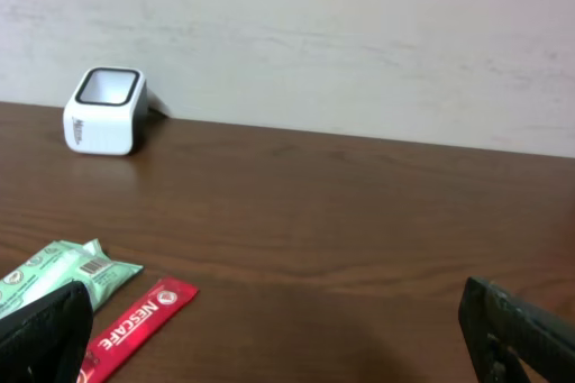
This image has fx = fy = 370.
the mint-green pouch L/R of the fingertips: left
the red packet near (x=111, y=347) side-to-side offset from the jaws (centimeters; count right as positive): -10.8
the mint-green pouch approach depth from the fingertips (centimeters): 16.4
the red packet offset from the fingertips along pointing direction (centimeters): 10.4
